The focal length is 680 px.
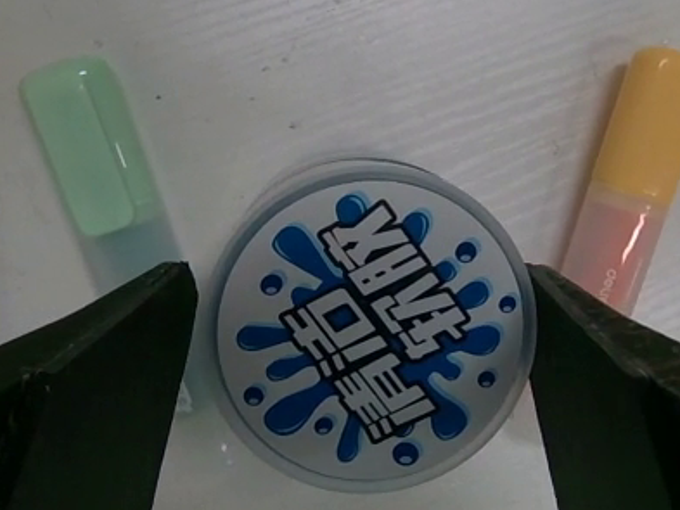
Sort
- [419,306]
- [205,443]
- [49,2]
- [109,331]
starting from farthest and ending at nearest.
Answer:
[205,443] → [49,2] → [419,306] → [109,331]

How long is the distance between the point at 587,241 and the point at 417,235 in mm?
84

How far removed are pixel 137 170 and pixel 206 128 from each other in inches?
0.85

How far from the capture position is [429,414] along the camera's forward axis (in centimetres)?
13.1

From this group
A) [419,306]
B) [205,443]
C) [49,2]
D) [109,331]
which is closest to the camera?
[109,331]

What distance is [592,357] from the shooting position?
9.8 centimetres

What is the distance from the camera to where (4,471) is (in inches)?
3.14

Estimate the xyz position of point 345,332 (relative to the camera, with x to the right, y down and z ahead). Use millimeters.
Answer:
(1, 14, 128)

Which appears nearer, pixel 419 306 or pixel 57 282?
pixel 419 306

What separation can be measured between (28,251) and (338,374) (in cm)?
10.8

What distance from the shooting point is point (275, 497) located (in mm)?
208

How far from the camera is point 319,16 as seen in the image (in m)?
0.182

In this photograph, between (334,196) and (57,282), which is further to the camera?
(57,282)

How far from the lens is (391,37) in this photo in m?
0.184

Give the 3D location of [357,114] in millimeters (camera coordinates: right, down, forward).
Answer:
(5, -39, 187)

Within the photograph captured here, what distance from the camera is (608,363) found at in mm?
91

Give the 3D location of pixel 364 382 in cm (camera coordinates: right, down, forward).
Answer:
(0.5, 2.4, 13.0)

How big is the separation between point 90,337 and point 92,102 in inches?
3.70

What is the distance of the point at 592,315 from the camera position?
0.107m

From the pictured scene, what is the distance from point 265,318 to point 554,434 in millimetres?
56

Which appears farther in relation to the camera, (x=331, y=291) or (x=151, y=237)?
(x=151, y=237)

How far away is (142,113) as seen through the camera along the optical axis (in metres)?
0.185

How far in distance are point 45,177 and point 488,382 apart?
0.428 feet
